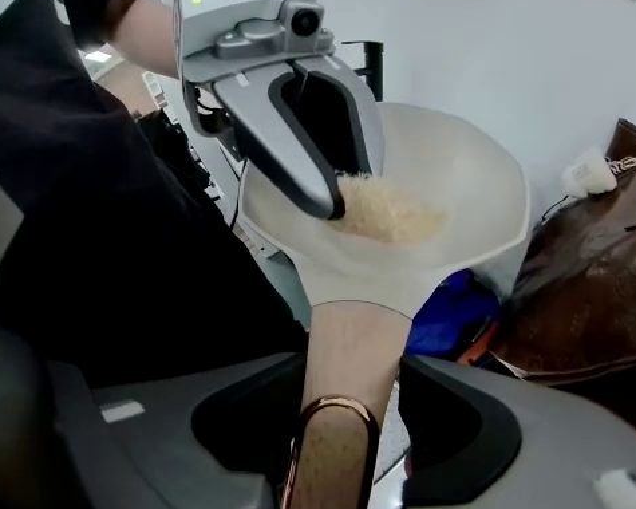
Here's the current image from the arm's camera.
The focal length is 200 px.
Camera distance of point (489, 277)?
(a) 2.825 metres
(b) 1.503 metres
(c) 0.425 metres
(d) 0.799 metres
c
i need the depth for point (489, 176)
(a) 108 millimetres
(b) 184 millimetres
b
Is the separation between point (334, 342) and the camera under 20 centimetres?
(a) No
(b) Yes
b
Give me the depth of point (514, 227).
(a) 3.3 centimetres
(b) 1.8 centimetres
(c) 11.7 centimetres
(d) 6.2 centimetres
c
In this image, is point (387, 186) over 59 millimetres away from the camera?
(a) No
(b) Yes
b
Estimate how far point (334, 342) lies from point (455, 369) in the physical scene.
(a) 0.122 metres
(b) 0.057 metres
b
